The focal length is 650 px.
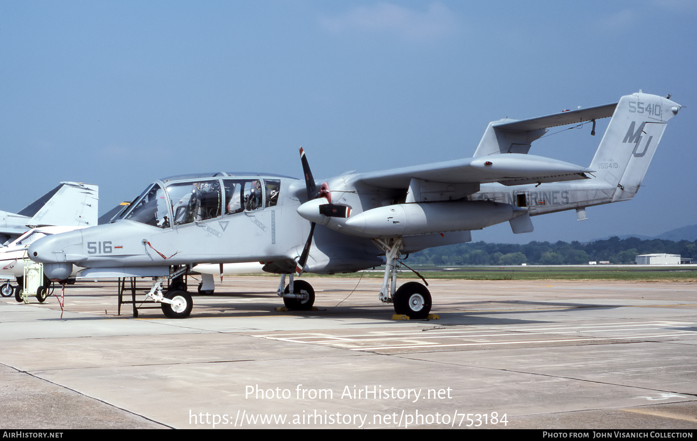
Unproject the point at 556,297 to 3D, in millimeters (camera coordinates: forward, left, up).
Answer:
(25641, -8167, -3012)

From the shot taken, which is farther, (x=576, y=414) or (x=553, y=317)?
(x=553, y=317)

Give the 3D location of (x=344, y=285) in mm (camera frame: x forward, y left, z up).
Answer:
(38594, 218, -3840)

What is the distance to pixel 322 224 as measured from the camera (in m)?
14.5

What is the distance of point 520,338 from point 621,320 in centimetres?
506

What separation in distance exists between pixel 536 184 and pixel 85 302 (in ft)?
51.6

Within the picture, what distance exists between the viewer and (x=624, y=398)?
6.17 metres

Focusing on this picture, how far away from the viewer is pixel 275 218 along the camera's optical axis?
15180 mm

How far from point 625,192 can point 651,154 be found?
141cm

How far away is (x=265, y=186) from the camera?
1521cm

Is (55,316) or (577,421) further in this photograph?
(55,316)

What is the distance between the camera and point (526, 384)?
6.85 metres

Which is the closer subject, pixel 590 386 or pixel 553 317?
pixel 590 386

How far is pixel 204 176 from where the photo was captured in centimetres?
1459

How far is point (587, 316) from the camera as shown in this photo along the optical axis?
16266mm

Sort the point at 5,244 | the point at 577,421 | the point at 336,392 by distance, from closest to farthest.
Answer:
1. the point at 577,421
2. the point at 336,392
3. the point at 5,244

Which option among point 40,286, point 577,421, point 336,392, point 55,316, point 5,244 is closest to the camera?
point 577,421

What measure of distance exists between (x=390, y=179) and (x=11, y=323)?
351 inches

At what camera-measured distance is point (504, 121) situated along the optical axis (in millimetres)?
17375

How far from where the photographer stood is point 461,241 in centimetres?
1667

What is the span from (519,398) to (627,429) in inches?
51.7

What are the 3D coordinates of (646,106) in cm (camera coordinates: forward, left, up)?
(1820, -829, 318)

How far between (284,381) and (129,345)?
13.8ft
